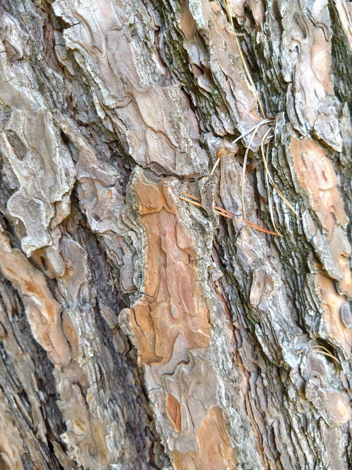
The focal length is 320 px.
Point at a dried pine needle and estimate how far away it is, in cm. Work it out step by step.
Pixel: (245, 159)
Opposite edges: (243, 219), (261, 121)
Size in pixels = √((261 - 243)² + (219 - 121)²) = 100 px
Physical size ≈ 5.0 cm
Depth = focal length · physical size / size in pixels = 320 · 5.0 / 100 = 16.0 cm
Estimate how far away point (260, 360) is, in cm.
16.6
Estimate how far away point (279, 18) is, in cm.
15.8
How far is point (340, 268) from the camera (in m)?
0.161
